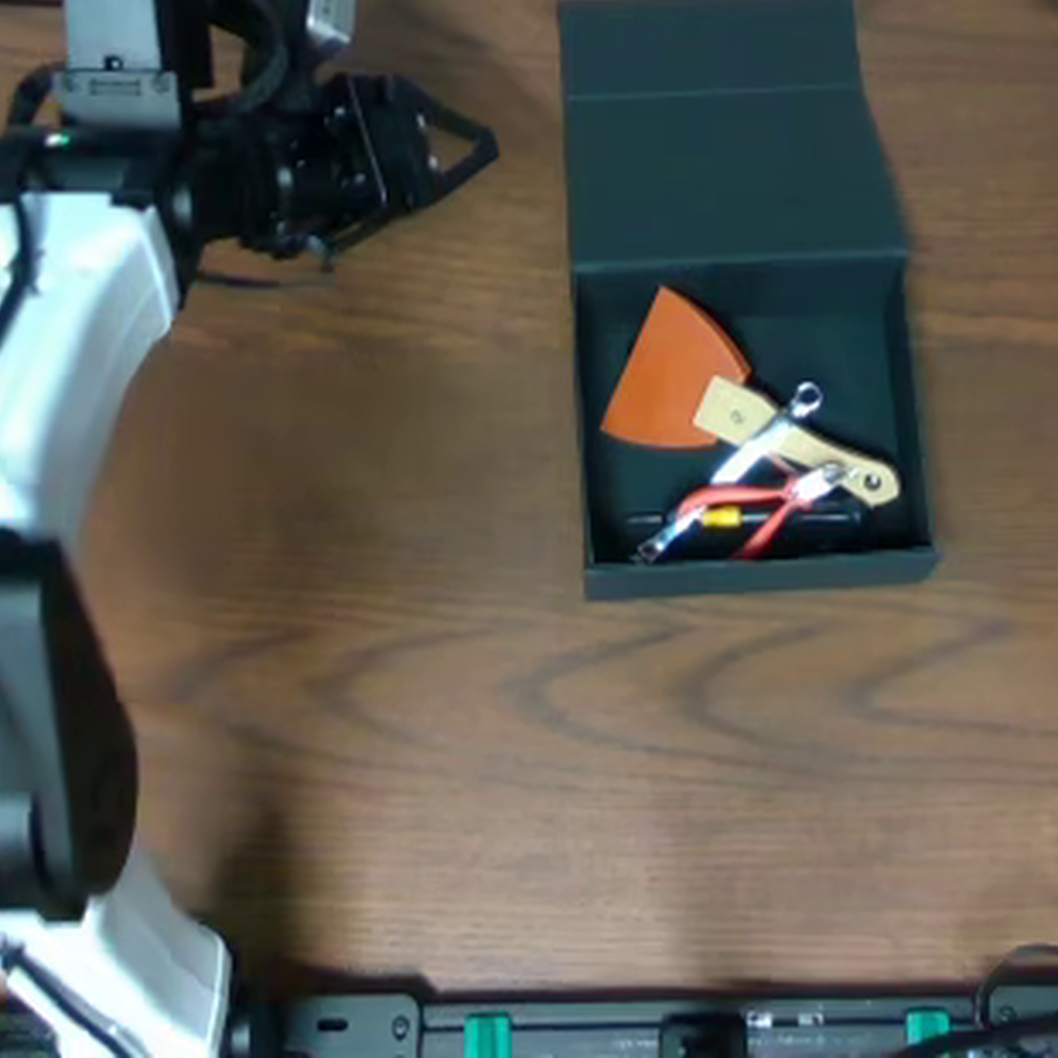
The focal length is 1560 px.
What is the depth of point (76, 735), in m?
0.473
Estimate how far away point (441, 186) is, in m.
0.761
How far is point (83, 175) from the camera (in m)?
0.592
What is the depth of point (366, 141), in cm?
72.0
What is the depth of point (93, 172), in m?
0.593
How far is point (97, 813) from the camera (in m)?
0.490
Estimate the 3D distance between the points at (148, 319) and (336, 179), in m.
0.167
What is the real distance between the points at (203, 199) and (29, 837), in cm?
27.9
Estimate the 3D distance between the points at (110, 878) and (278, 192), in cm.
33.1
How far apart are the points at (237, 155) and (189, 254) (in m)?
0.080
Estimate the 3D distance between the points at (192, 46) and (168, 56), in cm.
1.4
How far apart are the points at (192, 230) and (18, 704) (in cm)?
23.7
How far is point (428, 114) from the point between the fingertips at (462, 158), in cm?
5.8
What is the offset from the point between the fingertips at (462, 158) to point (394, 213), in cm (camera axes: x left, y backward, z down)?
2.3, 7.7, 4.0
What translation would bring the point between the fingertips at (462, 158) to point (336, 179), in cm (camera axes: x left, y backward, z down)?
4.8, 9.0, 2.6
